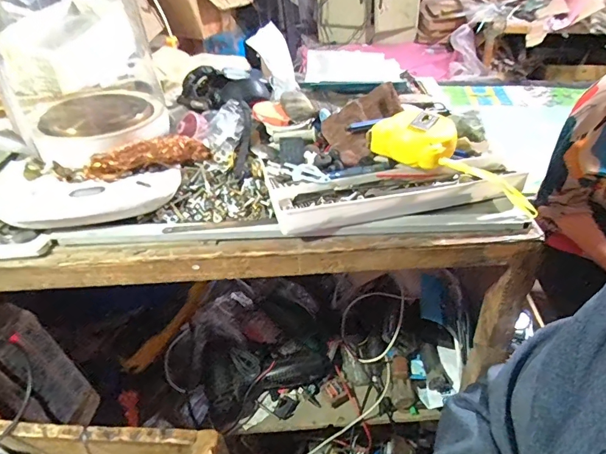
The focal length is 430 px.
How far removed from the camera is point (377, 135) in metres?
0.448

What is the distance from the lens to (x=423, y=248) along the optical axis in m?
0.407

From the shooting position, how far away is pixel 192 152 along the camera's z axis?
487 mm

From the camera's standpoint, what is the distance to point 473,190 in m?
0.427

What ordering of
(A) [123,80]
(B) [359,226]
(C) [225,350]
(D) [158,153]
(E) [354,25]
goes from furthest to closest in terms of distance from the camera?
(E) [354,25]
(C) [225,350]
(A) [123,80]
(D) [158,153]
(B) [359,226]

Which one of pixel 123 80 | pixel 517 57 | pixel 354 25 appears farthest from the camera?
pixel 354 25

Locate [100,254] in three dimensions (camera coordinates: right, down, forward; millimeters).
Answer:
(-188, 26, 433)

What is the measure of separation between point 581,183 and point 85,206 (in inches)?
39.25

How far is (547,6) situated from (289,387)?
2087mm

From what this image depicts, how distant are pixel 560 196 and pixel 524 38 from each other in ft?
4.279

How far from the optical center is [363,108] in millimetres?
492

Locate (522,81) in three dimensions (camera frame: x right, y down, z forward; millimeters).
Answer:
(1071, -712, 1994)

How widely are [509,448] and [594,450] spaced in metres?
0.149

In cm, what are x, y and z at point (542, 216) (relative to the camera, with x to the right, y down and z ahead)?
(59.9, -2.5, 101.8)

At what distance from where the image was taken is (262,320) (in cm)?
75.6

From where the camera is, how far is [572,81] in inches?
78.67

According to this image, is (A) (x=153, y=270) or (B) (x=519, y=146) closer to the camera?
(A) (x=153, y=270)

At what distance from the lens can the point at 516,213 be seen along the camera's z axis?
1.373ft

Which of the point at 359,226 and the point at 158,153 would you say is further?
the point at 158,153

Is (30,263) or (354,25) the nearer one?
(30,263)

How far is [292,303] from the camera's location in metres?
0.764

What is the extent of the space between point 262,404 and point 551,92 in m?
1.885

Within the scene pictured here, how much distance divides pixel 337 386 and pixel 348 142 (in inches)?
16.52
